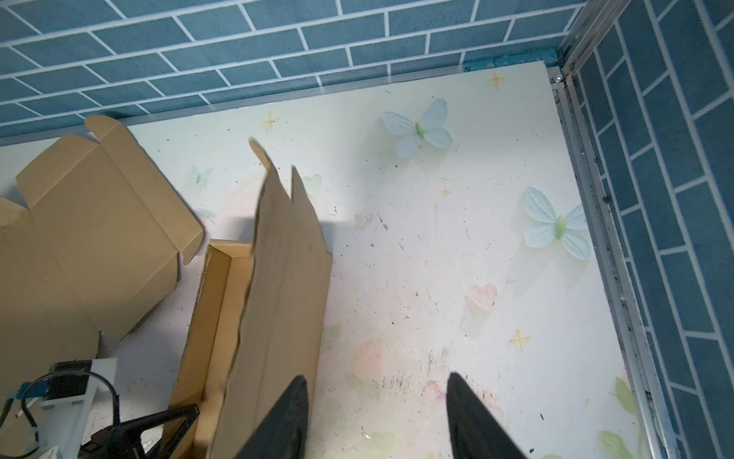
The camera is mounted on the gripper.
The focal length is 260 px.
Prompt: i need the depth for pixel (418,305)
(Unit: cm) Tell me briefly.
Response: Close to 35.8 centimetres.

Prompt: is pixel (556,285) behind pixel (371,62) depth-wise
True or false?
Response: false

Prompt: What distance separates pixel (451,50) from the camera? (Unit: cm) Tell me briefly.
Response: Looks like 42.8 centimetres.

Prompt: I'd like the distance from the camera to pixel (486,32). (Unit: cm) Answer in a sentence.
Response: It's roughly 40.3 centimetres from the lens.

